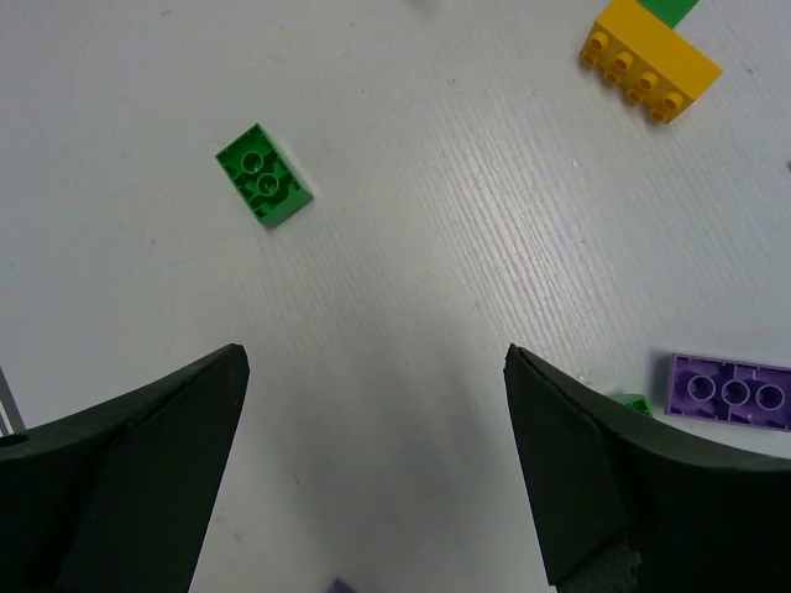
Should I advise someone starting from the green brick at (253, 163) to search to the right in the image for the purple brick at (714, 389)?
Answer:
yes
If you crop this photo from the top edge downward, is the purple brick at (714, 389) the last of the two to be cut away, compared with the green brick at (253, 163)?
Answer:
yes
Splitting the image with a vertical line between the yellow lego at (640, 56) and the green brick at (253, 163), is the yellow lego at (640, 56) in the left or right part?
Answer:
right
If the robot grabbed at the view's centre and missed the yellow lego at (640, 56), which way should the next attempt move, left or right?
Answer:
right
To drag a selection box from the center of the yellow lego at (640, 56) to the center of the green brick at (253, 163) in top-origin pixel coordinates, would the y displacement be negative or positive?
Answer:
positive
